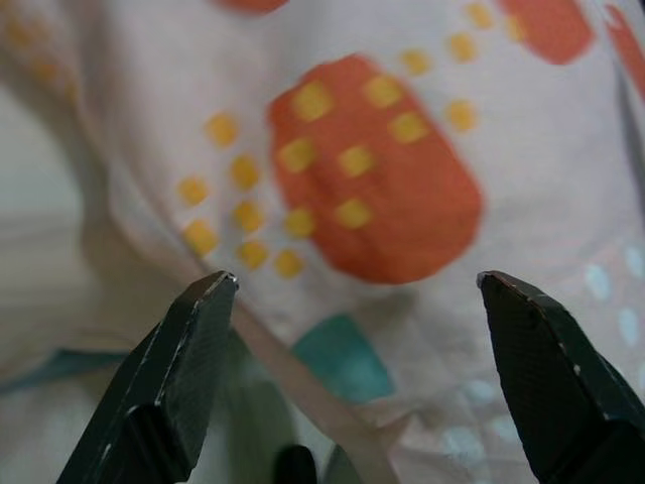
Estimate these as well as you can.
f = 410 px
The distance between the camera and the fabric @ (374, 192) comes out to 0.12m.
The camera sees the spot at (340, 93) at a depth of 0.12m.
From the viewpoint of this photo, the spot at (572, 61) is 0.15m away.
